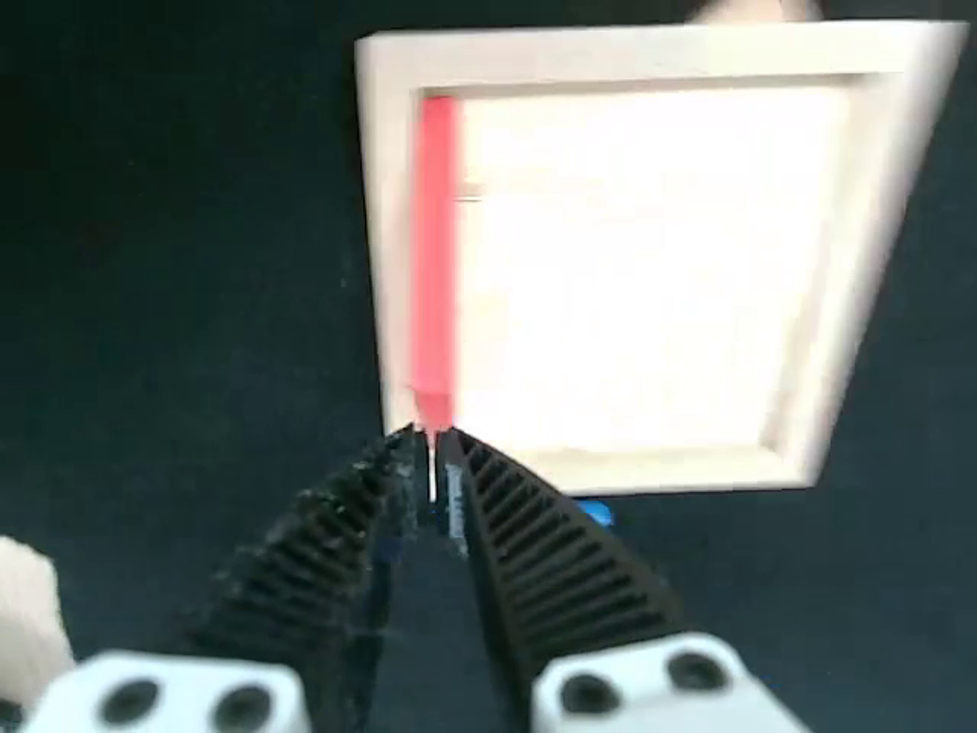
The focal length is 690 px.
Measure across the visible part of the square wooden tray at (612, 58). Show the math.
Real size ≈ 13.9 cm
Edges: (371, 263), (891, 243)
Size in the image = sqrt((891 - 371)^2 + (263 - 243)^2) = 520 px
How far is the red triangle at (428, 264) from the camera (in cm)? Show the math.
Real size ≈ 1.1 cm
Edges: (411, 264), (455, 265)
Size in the image = sqrt((455 - 411)^2 + (265 - 264)^2) = 44 px
Distance = focal length * real size / size in the image = 690 * 1.1 / 44 = 17.3 cm
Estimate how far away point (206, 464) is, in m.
0.20
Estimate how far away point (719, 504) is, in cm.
22.0
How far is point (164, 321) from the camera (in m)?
0.18
